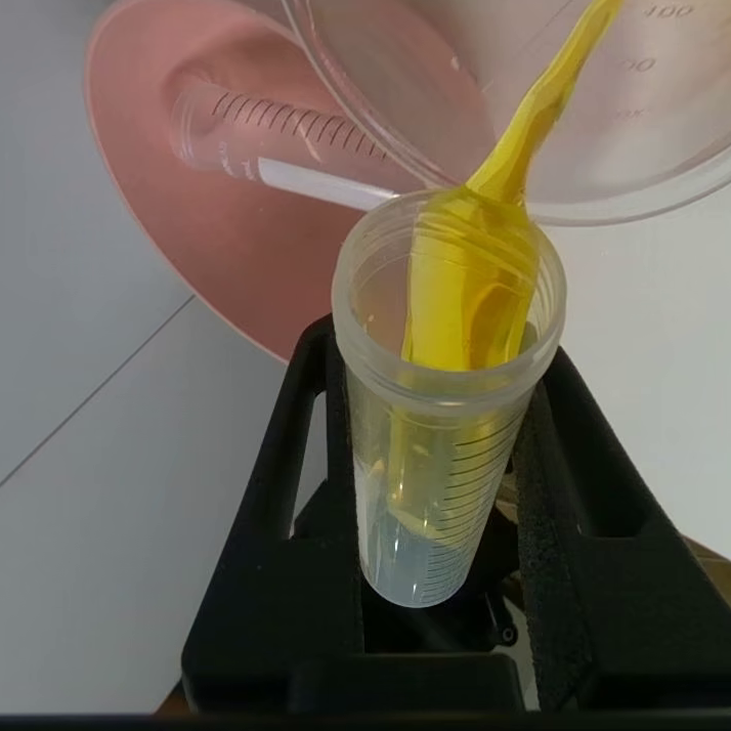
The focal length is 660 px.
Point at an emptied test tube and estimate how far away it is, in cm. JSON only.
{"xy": [276, 143], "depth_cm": 22.4}
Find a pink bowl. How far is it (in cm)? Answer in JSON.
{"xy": [249, 238], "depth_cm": 28.1}
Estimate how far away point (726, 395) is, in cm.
26.4
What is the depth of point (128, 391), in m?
0.419
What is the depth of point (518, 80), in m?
0.219
